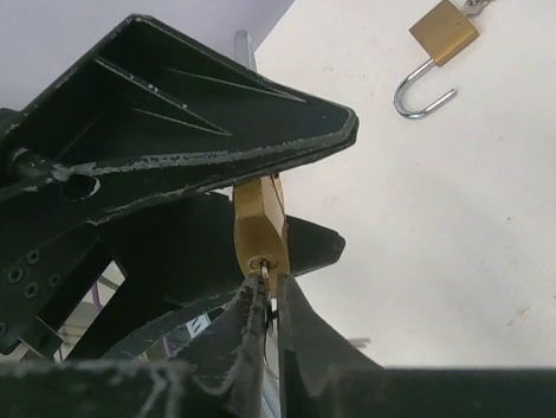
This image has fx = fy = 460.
I need to know if the spot at column 351, row 120 is closer than 10 centimeters to the camera.
1) Yes 2) No
Answer: 2
I need to know if the spot at column 431, row 316 is closer than 20 centimeters to the camera.
1) Yes 2) No
Answer: 2
I need to know if the spot at column 237, row 371 is closer than 10 centimeters to the camera.
1) Yes 2) No
Answer: 1
I need to know if the spot at column 103, row 212 is closer than 5.4 centimeters to the camera.
1) No 2) Yes
Answer: 1
I need to know if the spot at column 246, row 362 is closer than 3 centimeters to the camera.
1) No 2) Yes
Answer: 1
I need to know if the spot at column 514, row 280 is closer than 17 centimeters to the camera.
1) Yes 2) No
Answer: 2
Camera-to-spot at column 75, row 57 range?
1) 70.6 centimeters 2) 139.7 centimeters 3) 99.3 centimeters
Answer: 1
Could you tell me how far apart the spot at column 237, row 371 and the spot at column 75, row 57 really are?
1) 170.8 centimeters 2) 49.7 centimeters 3) 113.1 centimeters 4) 75.0 centimeters
Answer: 4
